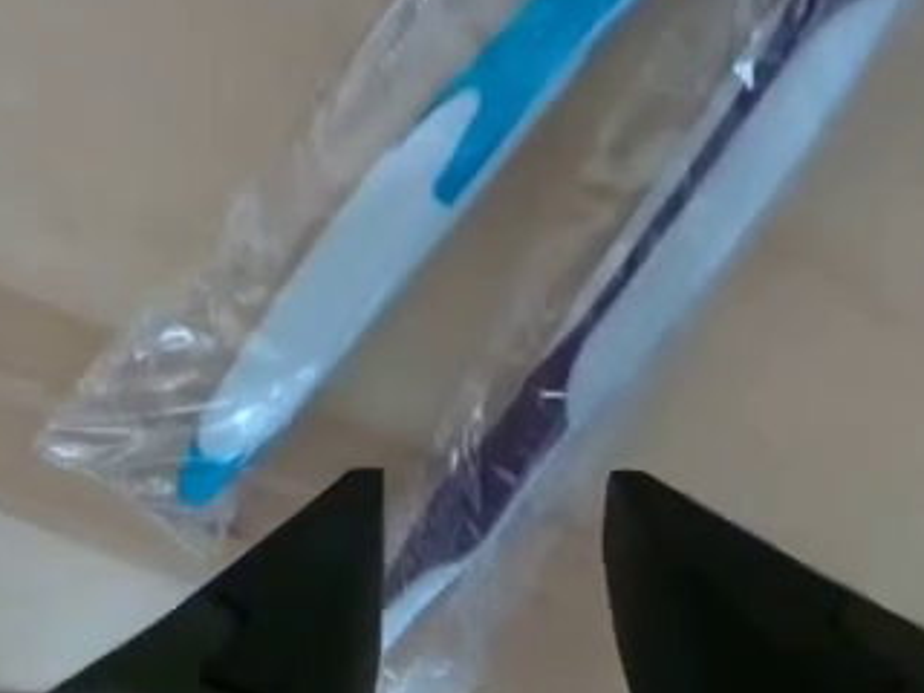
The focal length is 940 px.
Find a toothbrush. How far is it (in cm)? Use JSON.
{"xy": [428, 174], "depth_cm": 11.8}
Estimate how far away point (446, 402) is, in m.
0.132
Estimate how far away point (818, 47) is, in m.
0.111
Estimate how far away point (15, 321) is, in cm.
13.3
